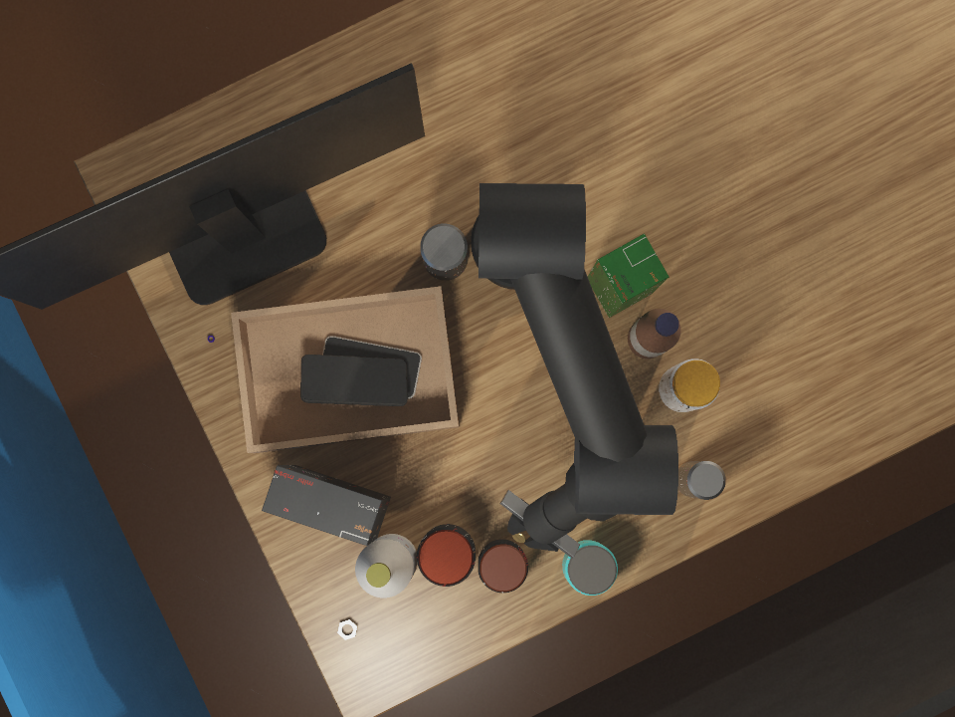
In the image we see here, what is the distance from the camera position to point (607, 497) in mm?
1719

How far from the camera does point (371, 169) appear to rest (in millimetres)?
2219

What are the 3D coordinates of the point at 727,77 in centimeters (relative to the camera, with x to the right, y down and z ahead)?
(37.1, -41.7, 222.8)

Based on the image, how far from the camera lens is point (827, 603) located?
8.208ft

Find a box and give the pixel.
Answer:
(627, 275)

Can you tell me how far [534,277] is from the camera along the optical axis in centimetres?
161.8

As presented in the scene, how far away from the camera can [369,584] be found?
187.8 centimetres

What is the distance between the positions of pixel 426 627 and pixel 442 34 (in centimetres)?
87.3

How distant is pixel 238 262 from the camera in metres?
2.20

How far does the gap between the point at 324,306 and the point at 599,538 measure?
0.52 metres

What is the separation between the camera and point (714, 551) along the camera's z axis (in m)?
2.83

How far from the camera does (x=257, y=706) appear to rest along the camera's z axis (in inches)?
110.78

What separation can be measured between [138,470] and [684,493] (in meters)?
1.17

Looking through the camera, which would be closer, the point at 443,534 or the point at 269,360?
the point at 443,534

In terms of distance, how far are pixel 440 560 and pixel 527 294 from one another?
0.55 meters

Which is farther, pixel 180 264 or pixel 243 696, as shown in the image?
pixel 243 696

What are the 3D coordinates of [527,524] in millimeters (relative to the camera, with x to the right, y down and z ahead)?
(63, 209, 1891)

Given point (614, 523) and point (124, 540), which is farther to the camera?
point (124, 540)

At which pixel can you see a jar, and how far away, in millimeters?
[689,385], 2044 millimeters
